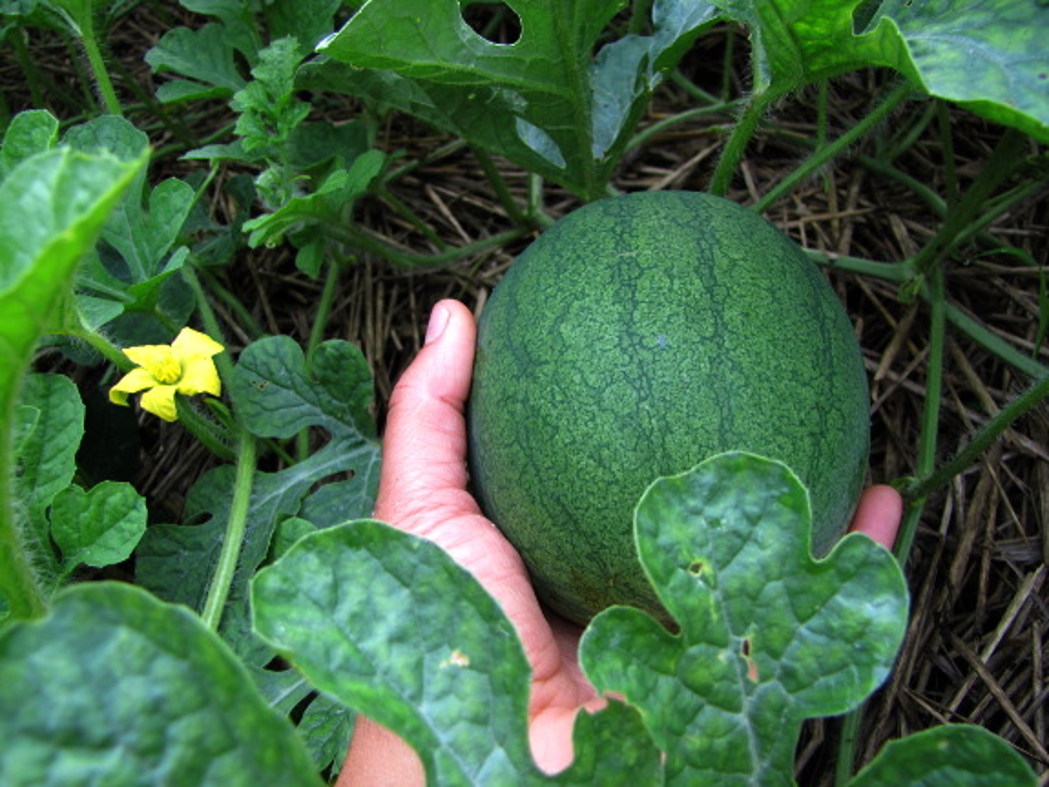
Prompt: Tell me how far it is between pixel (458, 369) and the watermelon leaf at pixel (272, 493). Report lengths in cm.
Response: 7.6 cm

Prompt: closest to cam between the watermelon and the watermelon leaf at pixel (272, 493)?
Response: the watermelon

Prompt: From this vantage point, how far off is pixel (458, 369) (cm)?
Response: 46.8 cm

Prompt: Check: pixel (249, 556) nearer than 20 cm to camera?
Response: nope

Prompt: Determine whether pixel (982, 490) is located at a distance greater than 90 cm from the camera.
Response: nope

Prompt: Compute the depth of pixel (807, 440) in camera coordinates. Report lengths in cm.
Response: 41.6 cm

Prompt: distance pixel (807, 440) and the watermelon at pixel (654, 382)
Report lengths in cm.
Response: 4.7 cm

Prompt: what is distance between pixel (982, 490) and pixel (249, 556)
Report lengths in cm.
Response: 26.1 cm

